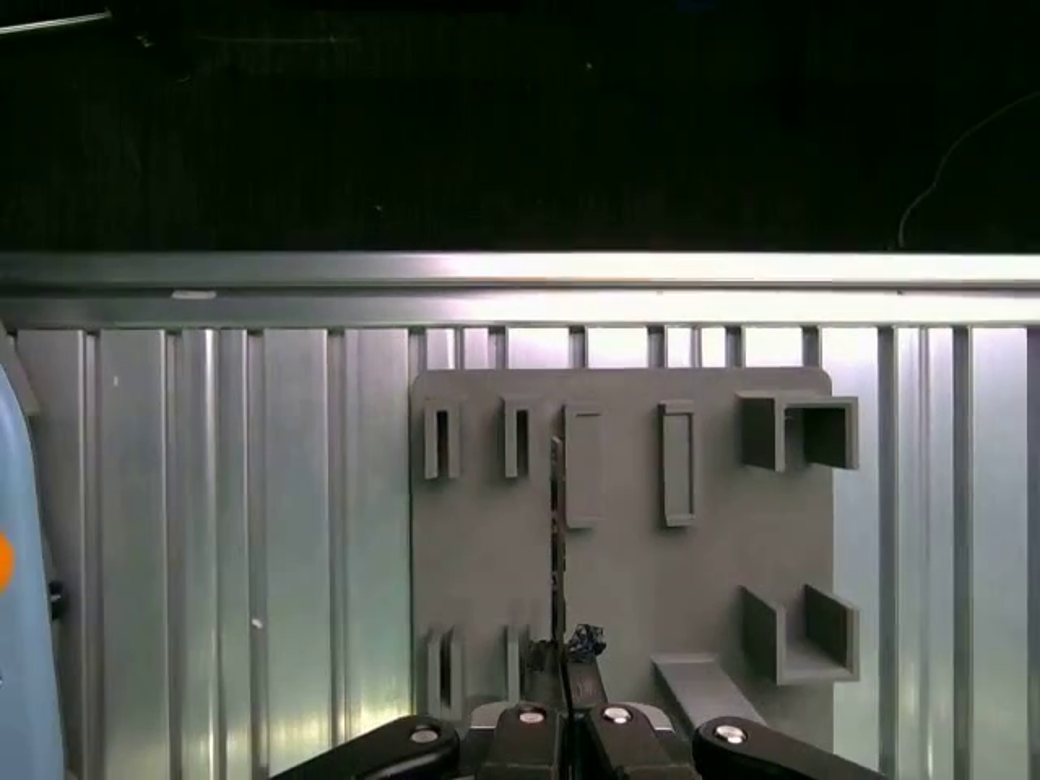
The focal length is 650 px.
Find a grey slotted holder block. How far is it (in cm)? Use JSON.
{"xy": [680, 528], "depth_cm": 31.5}
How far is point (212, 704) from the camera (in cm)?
31.5
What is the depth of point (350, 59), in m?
1.103
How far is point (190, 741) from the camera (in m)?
0.315
